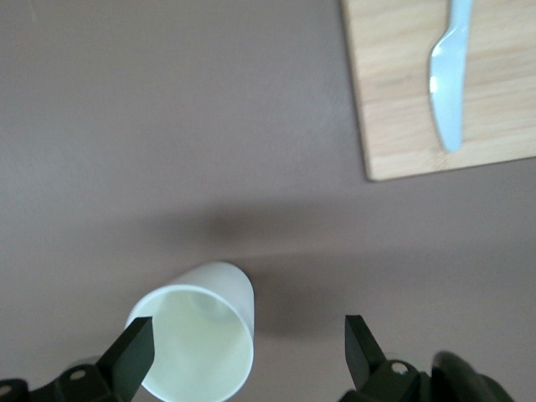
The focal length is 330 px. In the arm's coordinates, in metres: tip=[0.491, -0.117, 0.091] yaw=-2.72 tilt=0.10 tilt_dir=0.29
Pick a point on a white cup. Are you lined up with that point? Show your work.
White cup: at (202, 313)
Going straight down, the gripper lands at: (266, 265)
Offset right in the image ≈ -0.053 m
Offset up in the image ≈ -0.039 m
Image right, in the arm's axes = (cos(yaw), sin(yaw)) = (cos(-2.72), sin(-2.72)) = (-0.912, -0.409)
Image up, in the arm's axes = (-sin(yaw), cos(yaw)) = (0.409, -0.912)
Move = offset right × image right + offset up × image up = -0.053 × (-0.912, -0.409) + (-0.039) × (0.409, -0.912) = (0.032, 0.057) m
New position = tip + move = (0.491, -0.117) + (0.032, 0.057) = (0.523, -0.060) m
Length of the move = √(0.032² + 0.057²) = 0.065 m
Lined up (within 0.02 m)? 0.065 ≥ 0.02, so no
